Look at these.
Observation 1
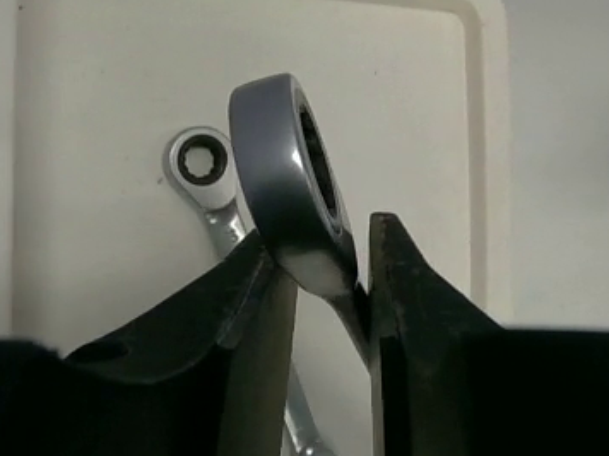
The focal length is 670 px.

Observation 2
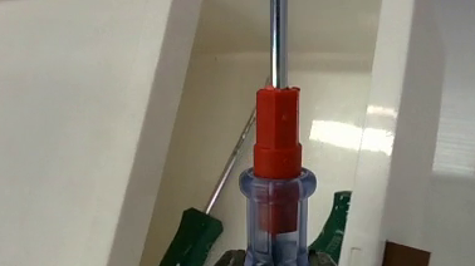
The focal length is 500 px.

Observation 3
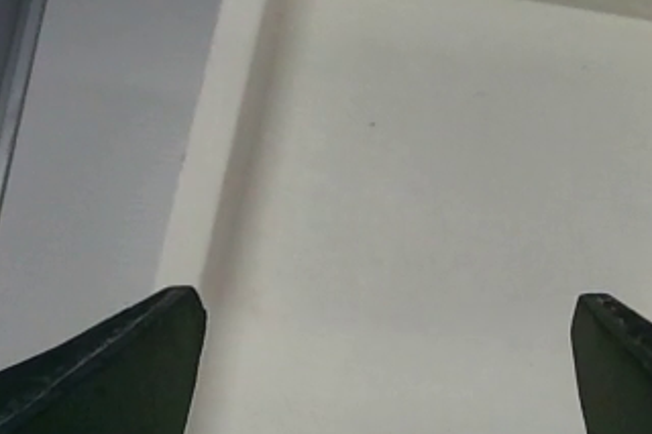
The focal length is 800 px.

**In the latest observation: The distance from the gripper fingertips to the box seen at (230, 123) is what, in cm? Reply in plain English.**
Straight-line range from the fingertips to the box seen at (230, 123): 13 centimeters.

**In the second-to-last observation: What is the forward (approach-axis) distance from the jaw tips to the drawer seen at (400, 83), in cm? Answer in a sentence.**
Ignoring sideways offset, the drawer seen at (400, 83) is ahead of the fingertips along the approach axis by 7 centimeters.

